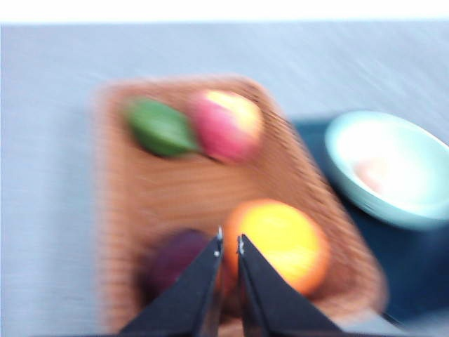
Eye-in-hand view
(1) The green fruit at (163, 130): how wide? No need to be exact.
Solution: 5 cm
(2) What length does the green fruit at (163, 130) have? No need to be exact.
Solution: 8 cm
(3) distance camera the orange at (292, 242)
No need to be exact.
Solution: 24 cm
(4) Say the depth of the green fruit at (163, 130). No need to be exact.
Solution: 34 cm
